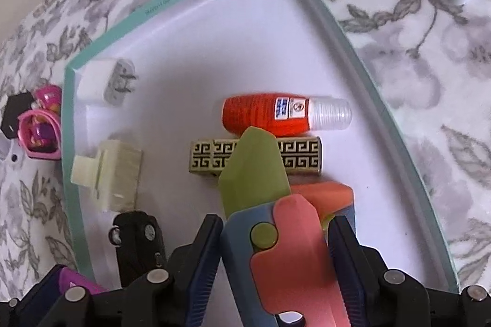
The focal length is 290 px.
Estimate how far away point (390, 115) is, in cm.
13.9
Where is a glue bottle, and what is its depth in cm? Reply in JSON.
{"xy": [286, 115], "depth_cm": 16.1}
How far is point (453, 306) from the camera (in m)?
0.063
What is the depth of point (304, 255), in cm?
9.8
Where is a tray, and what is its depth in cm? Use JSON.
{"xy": [247, 26], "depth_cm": 21.0}
